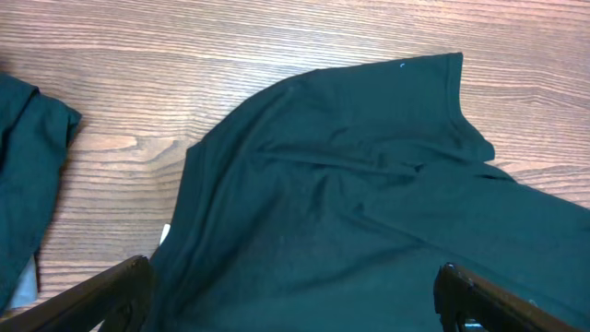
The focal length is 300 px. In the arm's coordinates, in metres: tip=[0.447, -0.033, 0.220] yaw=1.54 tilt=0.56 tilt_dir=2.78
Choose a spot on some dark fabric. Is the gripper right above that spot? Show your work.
Dark fabric: at (40, 121)
Spot straight below the gripper: (251, 213)
Offset right in the image: about -0.171 m
Offset up in the image: about 0.077 m
Image right, in the arm's axes = (cos(yaw), sin(yaw)) = (cos(1.54), sin(1.54)) = (0.031, 1.000)
Image up, in the arm's axes = (-sin(yaw), cos(yaw)) = (-1.000, 0.031)
Move = offset right * image right + offset up * image up = -0.171 * (0.031, 1.000) + 0.077 * (-1.000, 0.031) = (-0.082, -0.169) m
New position = tip + move = (0.447, -0.033) + (-0.082, -0.169) = (0.365, -0.202) m
Length of the move = sqrt((-0.082)^2 + (-0.169)^2) = 0.188 m
Lined up (within 0.02 m)? 0.188 >= 0.02, so no
